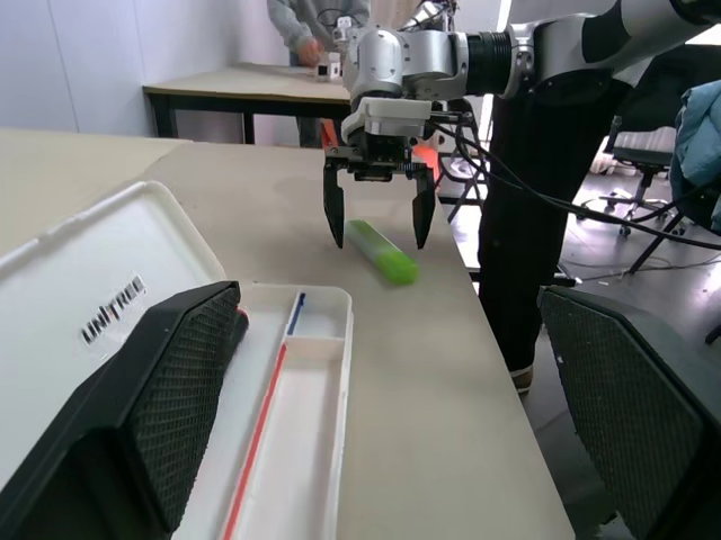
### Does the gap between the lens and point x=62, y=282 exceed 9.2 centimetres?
Yes.

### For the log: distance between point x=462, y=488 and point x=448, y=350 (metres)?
Estimated: 0.102 metres.

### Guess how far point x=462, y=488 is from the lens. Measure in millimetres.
192 millimetres.

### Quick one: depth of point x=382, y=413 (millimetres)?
231 millimetres.

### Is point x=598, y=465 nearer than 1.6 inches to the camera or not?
No.

